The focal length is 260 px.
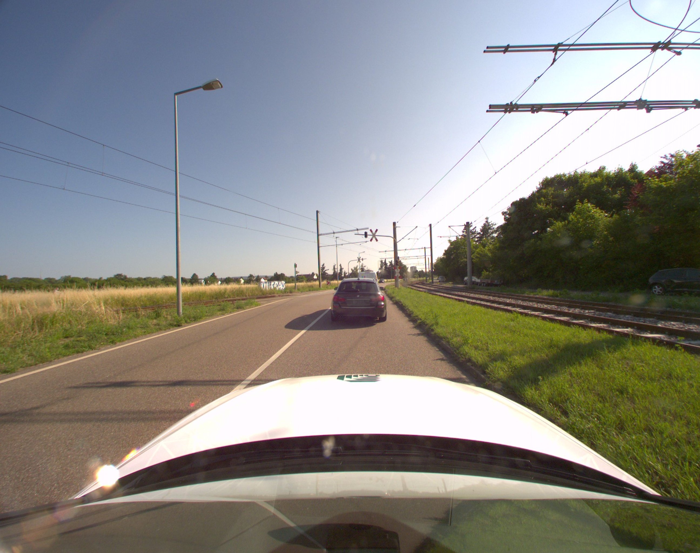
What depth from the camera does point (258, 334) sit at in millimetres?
6943

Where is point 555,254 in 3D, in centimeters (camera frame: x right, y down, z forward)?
(1810, -182, 2363)

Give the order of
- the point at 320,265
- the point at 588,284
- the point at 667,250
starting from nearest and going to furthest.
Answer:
the point at 667,250
the point at 588,284
the point at 320,265

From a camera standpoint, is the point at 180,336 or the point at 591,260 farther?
the point at 591,260

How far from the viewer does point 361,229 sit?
33153 mm

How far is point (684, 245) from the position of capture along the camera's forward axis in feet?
49.3

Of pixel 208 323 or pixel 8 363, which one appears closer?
pixel 8 363

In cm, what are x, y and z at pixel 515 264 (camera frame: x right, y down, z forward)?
(1868, -118, 3051)

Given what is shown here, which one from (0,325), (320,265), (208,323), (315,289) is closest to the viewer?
(0,325)

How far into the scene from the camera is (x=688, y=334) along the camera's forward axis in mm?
5423

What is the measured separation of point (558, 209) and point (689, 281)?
16061 millimetres

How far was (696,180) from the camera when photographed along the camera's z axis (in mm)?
14070

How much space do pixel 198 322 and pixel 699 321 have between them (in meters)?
14.3

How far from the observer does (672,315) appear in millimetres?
8249

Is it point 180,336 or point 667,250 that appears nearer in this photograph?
point 180,336

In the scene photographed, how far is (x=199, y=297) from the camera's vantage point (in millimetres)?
19393

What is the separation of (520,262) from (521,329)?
96.4ft

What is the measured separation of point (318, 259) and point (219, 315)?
25.7m

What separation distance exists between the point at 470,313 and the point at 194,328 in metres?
8.21

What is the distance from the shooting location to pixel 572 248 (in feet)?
73.2

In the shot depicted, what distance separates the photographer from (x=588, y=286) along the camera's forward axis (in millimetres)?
20504

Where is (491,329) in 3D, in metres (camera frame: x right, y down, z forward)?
(2.91, 1.14, 5.58)

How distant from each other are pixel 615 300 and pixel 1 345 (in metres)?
19.7
